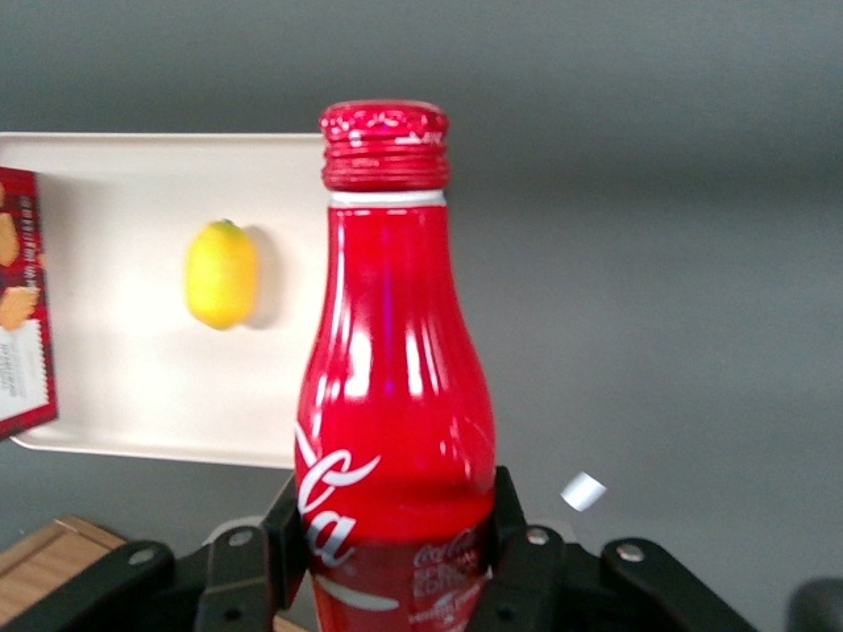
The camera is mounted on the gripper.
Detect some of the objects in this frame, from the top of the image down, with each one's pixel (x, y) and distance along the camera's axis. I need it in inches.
1. yellow lemon: [221, 265]; 13.9 in
2. white rectangular tray: [137, 375]; 16.7 in
3. red snack box: [28, 391]; 15.9 in
4. small white block: [582, 491]; 15.8 in

